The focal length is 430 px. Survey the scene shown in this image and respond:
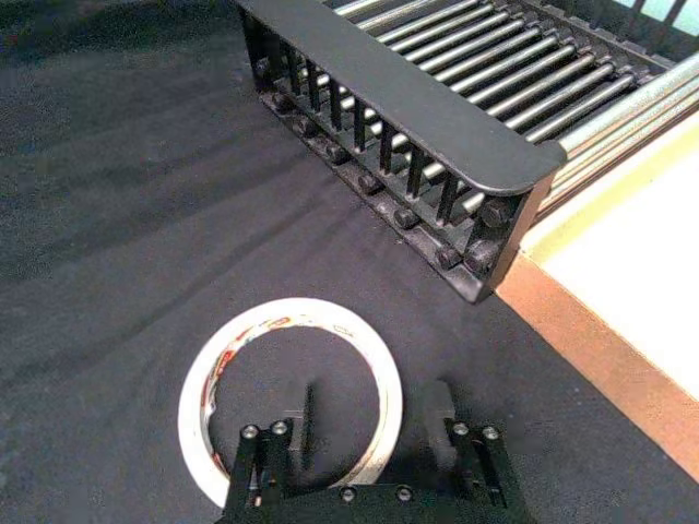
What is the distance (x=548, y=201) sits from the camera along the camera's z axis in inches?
7.24

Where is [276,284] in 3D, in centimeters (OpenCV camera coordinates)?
(-3.9, 0.8, 22.1)

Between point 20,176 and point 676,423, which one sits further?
point 20,176

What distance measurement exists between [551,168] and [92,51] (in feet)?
1.264

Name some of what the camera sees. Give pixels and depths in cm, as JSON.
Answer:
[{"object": "white tape", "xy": [286, 312], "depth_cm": 20.2}]

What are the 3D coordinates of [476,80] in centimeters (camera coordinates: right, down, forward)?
(8.5, -12.8, 29.1)

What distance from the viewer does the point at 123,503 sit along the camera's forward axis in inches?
6.55

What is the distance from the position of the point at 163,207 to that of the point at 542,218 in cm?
20.6

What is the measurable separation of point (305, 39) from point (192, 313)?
139mm

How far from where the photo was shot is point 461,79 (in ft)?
1.001

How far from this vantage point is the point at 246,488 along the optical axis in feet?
0.458

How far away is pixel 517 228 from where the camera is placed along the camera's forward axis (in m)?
0.159

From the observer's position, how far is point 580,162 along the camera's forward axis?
0.174 metres

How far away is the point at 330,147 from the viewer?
0.258m

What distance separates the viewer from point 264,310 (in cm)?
20.1

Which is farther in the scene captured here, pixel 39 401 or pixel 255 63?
pixel 255 63

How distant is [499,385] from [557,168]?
0.317 feet

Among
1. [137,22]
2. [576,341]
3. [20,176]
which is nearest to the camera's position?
[576,341]
